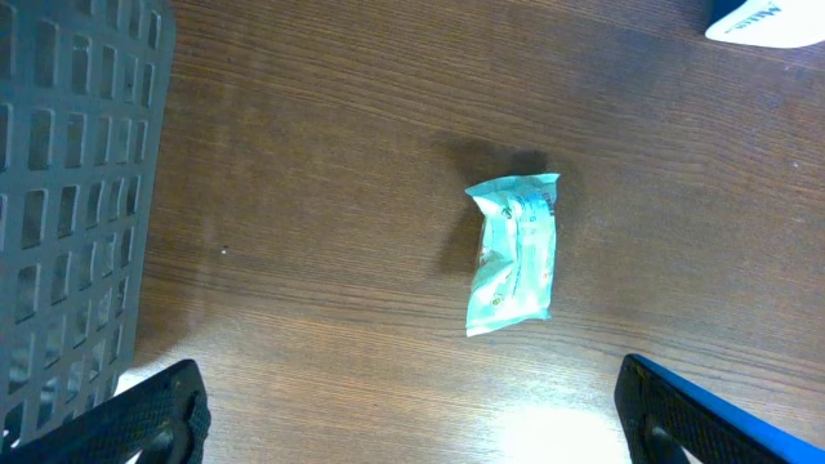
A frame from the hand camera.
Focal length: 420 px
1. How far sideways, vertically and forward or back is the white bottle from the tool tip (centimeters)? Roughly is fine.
25 centimeters right, 8 centimeters up, 26 centimeters forward
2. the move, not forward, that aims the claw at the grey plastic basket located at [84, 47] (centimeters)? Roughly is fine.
17 centimeters left, 6 centimeters up
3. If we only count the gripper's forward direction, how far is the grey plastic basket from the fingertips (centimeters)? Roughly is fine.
16 centimeters
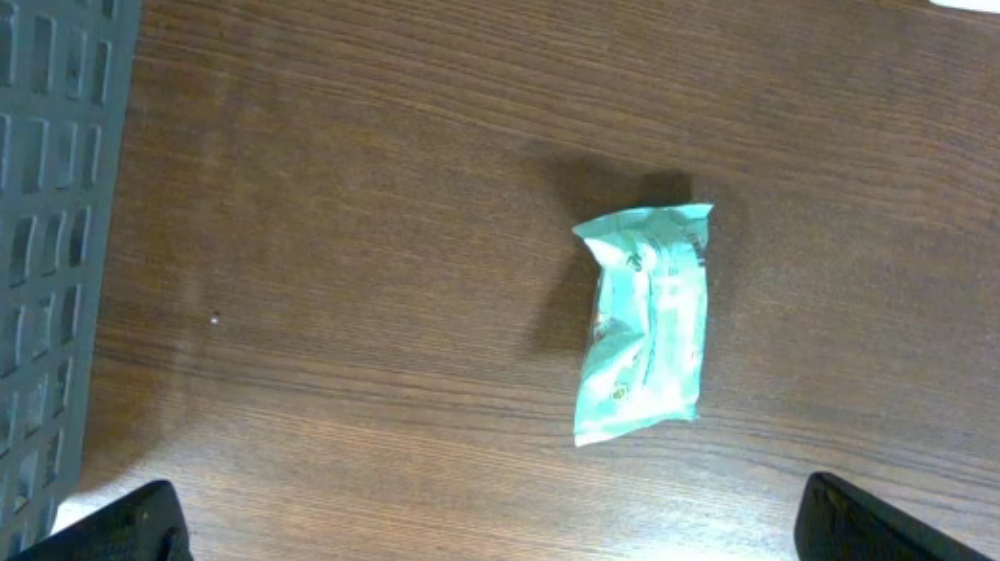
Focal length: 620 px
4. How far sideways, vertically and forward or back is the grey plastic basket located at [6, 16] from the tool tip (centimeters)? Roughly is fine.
17 centimeters left, 6 centimeters up, 16 centimeters forward
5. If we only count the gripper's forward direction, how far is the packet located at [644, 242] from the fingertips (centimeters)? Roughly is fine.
21 centimeters
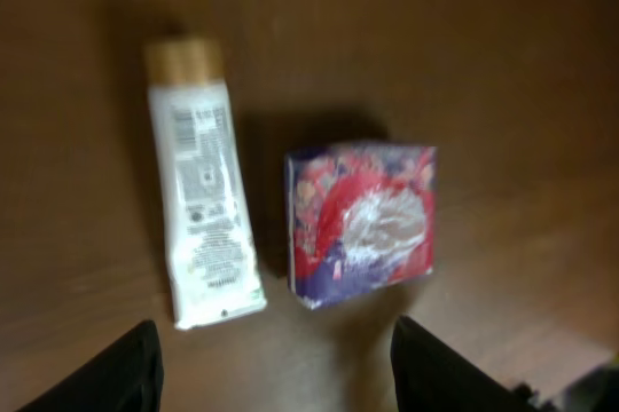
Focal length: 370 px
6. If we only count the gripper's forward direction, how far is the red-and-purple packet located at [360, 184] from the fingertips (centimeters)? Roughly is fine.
19 centimeters
